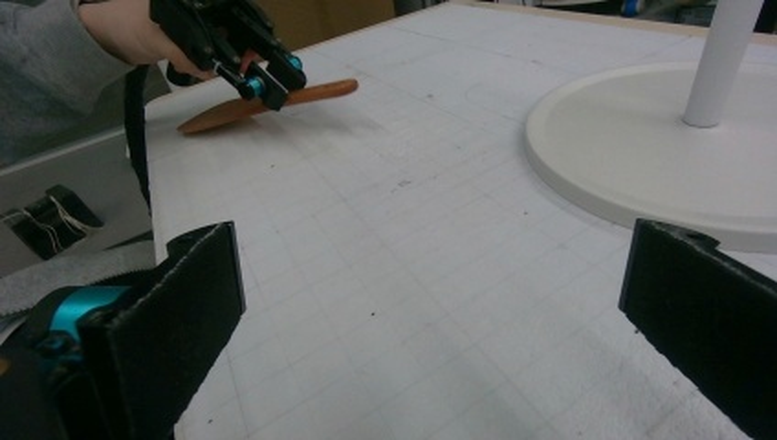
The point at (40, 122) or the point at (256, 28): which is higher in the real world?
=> The point at (256, 28).
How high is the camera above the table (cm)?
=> Approximately 15 cm.
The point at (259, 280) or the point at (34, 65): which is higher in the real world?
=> The point at (34, 65).
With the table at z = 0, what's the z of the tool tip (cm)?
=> Approximately 7 cm.
